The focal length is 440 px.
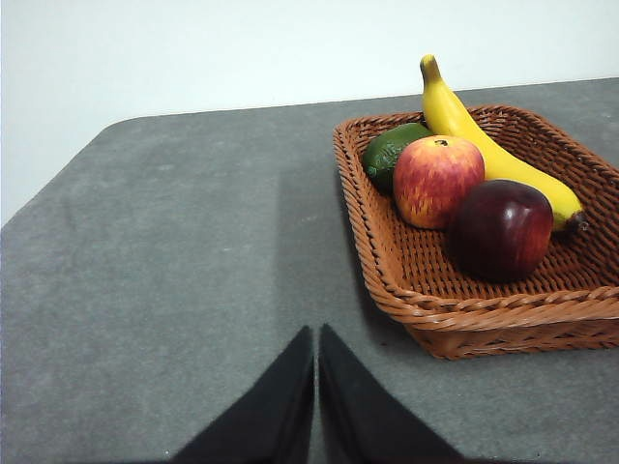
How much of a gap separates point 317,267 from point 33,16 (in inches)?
22.79

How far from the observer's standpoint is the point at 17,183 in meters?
0.735

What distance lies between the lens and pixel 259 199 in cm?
44.2

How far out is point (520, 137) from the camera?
1.376 feet

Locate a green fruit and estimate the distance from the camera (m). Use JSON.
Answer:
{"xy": [389, 149], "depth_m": 0.384}

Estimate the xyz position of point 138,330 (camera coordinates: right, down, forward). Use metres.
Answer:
(-0.119, 0.065, 0.295)

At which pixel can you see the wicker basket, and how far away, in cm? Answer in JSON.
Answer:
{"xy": [406, 266], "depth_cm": 31.8}

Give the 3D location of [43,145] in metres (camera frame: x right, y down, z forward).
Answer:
(-0.437, -0.140, 0.706)

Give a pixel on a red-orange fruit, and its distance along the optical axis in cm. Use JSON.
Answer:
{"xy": [437, 180], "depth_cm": 31.8}

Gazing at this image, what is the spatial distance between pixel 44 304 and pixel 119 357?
9.3cm

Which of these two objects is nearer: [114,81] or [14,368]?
[14,368]

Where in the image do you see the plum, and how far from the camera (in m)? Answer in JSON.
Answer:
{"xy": [500, 229], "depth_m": 0.267}

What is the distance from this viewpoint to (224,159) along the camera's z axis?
537 millimetres

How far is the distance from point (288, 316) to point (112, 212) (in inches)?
9.58

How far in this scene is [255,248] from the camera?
0.368m

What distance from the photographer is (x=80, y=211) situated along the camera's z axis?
443mm

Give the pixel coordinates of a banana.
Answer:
(484,145)

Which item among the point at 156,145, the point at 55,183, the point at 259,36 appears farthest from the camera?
the point at 259,36

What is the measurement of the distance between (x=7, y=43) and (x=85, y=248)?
443 mm

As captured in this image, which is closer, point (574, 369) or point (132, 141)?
point (574, 369)

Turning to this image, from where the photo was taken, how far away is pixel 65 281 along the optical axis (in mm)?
345

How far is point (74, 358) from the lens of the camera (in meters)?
0.278
